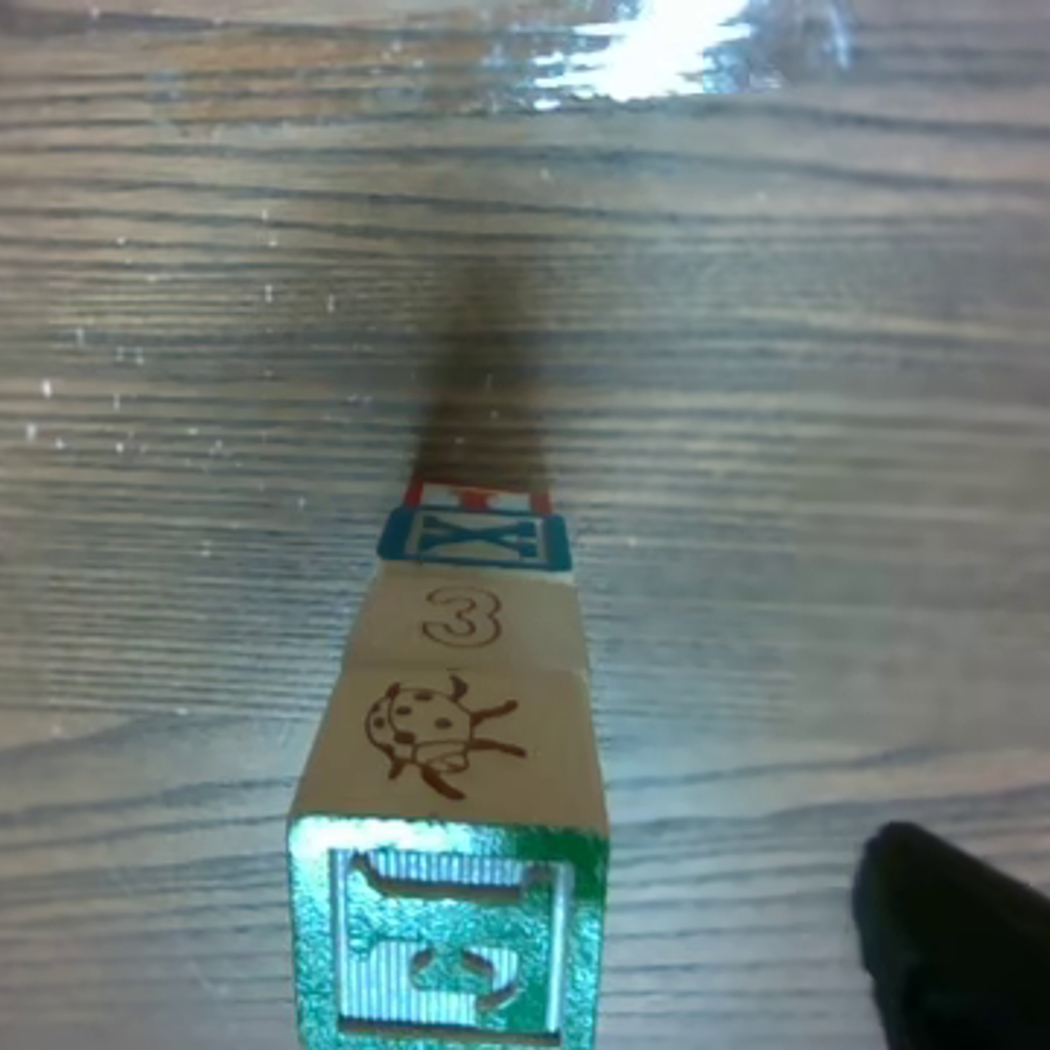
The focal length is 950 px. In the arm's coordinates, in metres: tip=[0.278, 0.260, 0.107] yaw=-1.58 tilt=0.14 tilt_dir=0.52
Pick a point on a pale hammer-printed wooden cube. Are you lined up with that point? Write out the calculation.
Pale hammer-printed wooden cube: pixel (444, 616)
Going straight down, the gripper lands at: (415, 844)
Gap right in the picture ≈ 0.001 m
Gap up in the picture ≈ 0.009 m
Picture right, in the arm's axes = (cos(yaw), sin(yaw)) = (cos(-1.58), sin(-1.58)) = (-0.009, -1.000)
Picture up, in the arm's axes = (-sin(yaw), cos(yaw)) = (1.000, -0.009)
Move = gap right · picture right + gap up · picture up = 0.001 · (-0.009, -1.000) + 0.009 · (1.000, -0.009) = (0.009, -0.001) m
New position = tip + move = (0.278, 0.260) + (0.009, -0.001) = (0.287, 0.259) m
Distance to move = √(0.009² + (-0.001)²) = 0.009 m
Lined up (within 0.02 m)? 0.009 < 0.02, so yes
